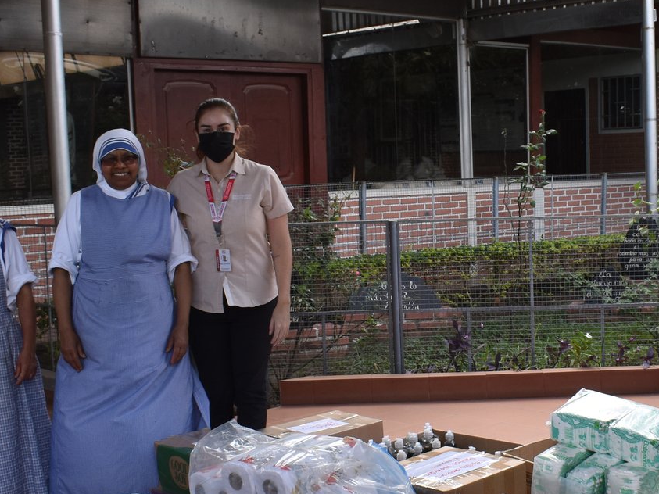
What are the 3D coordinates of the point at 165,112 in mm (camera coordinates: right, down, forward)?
(-1557, -1290, 11685)

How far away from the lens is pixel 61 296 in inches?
194

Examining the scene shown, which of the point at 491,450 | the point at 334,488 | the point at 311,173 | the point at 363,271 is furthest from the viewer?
the point at 311,173

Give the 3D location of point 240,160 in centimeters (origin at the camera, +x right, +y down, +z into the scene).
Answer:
(-38, -37, 522)

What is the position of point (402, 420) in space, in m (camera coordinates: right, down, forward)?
(0.45, 1.08, 7.30)

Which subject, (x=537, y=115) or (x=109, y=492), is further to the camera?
(x=537, y=115)

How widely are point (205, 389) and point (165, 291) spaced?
20.9 inches

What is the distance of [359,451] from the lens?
363 cm

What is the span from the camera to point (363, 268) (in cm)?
817

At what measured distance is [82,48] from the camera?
36.7ft

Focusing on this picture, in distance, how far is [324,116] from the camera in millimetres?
12866

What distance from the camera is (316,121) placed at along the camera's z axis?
503 inches

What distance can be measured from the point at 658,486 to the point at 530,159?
10.4 meters

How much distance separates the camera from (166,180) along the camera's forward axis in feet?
36.1

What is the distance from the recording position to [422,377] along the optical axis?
25.9 ft

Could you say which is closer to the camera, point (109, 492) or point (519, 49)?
point (109, 492)

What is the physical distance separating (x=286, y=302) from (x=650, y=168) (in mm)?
8068

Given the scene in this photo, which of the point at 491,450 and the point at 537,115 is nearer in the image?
the point at 491,450

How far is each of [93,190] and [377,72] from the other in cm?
919

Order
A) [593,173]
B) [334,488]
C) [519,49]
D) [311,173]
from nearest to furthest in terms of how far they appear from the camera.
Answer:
1. [334,488]
2. [311,173]
3. [519,49]
4. [593,173]

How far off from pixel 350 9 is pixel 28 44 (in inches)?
146

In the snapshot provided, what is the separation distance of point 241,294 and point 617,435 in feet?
6.30

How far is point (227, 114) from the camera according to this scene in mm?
5079
